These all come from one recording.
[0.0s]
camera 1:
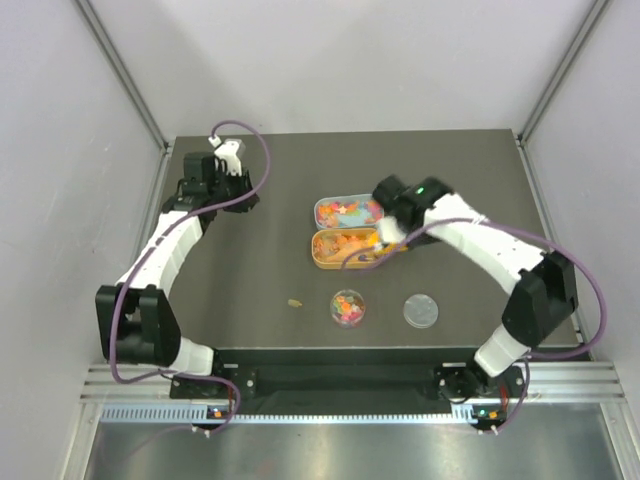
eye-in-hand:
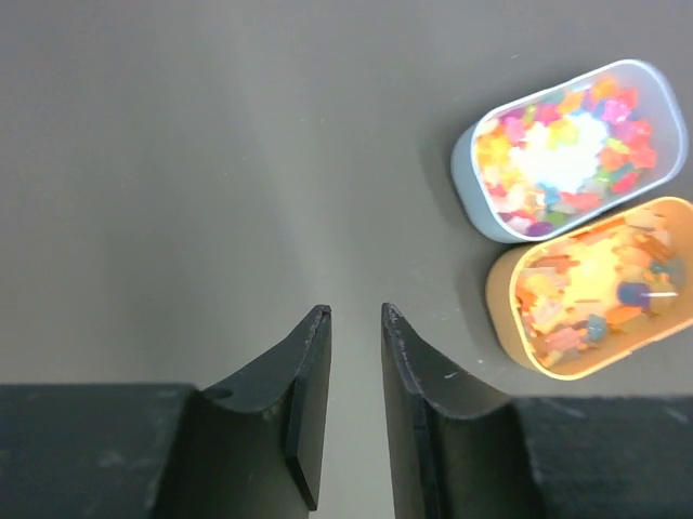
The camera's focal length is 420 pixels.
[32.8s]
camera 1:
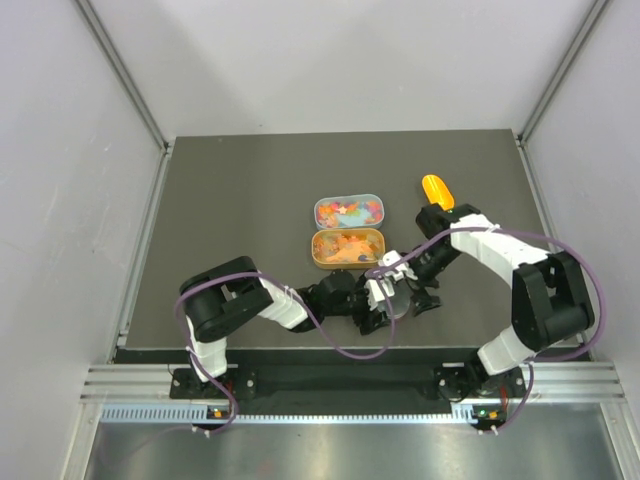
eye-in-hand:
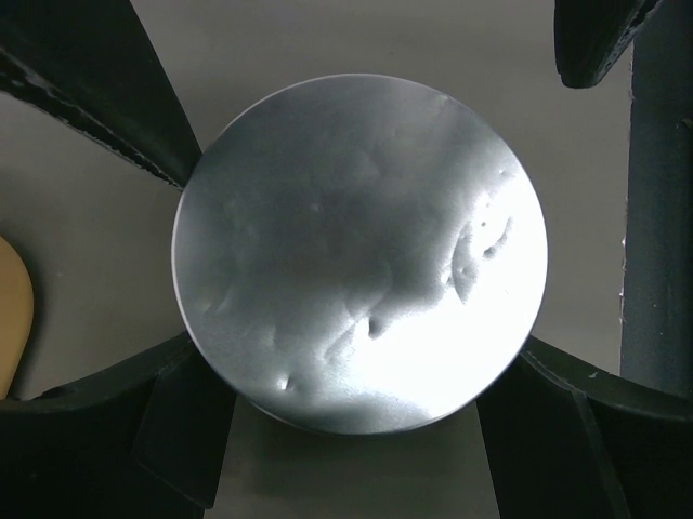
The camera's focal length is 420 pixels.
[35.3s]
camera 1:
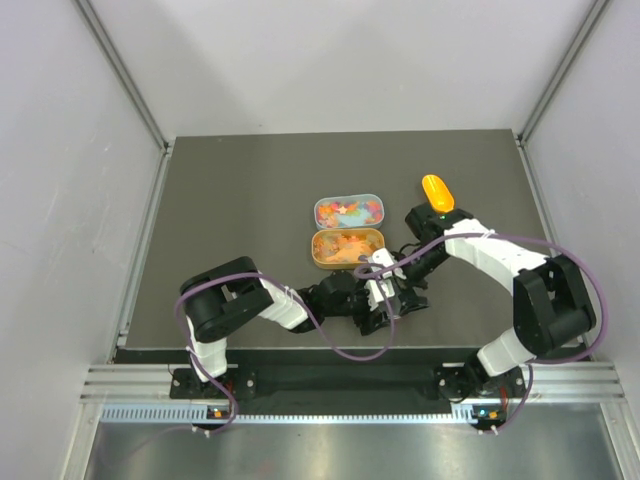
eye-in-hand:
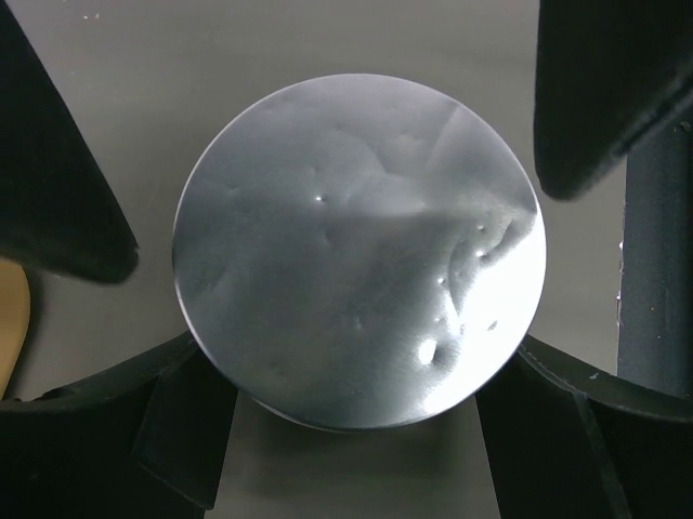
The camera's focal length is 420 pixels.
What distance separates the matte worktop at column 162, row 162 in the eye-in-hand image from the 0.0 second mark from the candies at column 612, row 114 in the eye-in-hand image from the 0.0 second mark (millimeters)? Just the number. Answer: 364
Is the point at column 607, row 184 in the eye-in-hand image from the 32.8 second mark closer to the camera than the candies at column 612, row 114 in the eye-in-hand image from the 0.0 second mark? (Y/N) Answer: Y
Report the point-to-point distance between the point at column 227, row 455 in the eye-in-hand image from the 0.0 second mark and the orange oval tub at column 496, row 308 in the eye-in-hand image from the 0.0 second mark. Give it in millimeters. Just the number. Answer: 303
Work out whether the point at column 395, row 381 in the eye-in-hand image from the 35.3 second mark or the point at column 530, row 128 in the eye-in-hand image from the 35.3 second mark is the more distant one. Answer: point at column 530, row 128 in the eye-in-hand image from the 35.3 second mark
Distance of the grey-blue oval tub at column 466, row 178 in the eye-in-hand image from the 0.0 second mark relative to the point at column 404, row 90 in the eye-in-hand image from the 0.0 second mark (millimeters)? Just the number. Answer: 88
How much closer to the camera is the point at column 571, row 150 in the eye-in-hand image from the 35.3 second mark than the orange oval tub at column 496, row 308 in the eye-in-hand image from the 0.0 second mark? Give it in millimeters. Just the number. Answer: 245
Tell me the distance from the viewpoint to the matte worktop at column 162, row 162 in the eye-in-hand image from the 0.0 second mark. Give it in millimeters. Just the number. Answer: 291
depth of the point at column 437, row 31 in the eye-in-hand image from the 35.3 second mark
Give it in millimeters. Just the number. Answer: 184
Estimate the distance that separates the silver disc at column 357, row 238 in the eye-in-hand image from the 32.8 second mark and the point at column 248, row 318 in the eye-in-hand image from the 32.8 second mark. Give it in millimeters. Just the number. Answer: 28
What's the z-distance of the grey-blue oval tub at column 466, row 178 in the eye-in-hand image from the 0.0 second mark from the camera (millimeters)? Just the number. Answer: 313
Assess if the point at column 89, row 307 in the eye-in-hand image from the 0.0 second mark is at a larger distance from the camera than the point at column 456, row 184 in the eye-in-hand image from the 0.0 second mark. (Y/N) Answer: N
